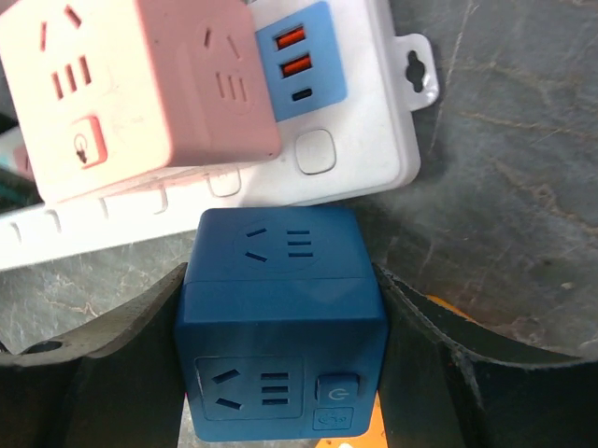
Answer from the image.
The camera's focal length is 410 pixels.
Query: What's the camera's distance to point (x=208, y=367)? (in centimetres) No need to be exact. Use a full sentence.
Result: From the viewpoint of this photo, point (x=208, y=367) is 11 cm away.
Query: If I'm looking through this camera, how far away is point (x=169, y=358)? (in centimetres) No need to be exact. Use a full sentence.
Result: The distance from the camera to point (x=169, y=358) is 11 cm.
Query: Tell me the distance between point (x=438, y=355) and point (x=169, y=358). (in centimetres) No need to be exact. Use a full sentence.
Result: Between point (x=438, y=355) and point (x=169, y=358), the distance is 7 cm.
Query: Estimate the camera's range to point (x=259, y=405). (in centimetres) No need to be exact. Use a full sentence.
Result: By my estimate, point (x=259, y=405) is 12 cm from the camera.
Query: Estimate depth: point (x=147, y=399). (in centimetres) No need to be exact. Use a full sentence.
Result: The distance from the camera to point (x=147, y=399) is 9 cm.
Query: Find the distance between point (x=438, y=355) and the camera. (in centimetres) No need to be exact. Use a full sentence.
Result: In camera coordinates, point (x=438, y=355) has a depth of 8 cm.
